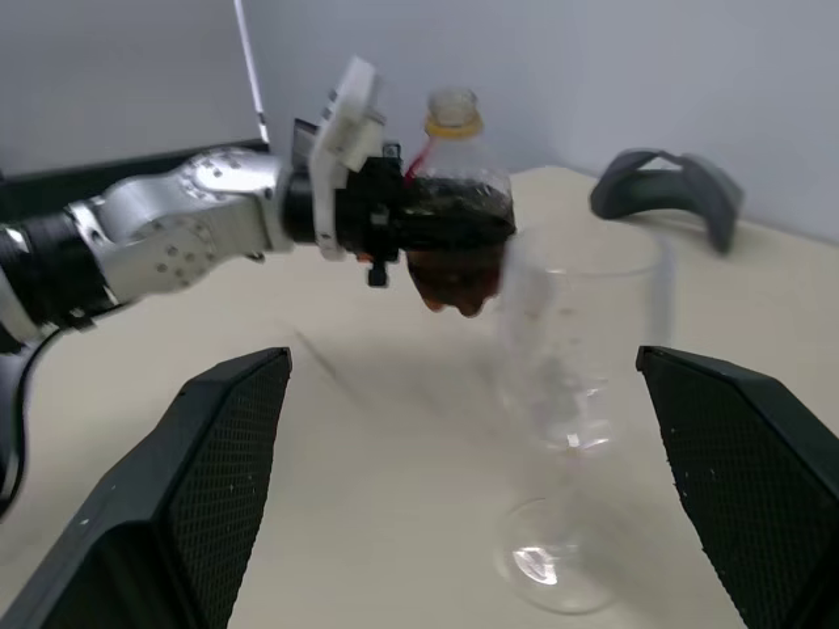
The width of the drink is 6.0 cm.
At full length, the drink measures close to 12.7 cm.
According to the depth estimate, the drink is 30.9 cm from the camera.
